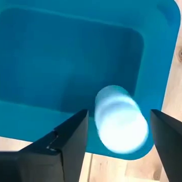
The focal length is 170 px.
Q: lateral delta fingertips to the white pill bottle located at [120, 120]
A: Left: 0.1in
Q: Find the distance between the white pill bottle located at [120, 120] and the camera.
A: Approx. 4.0in
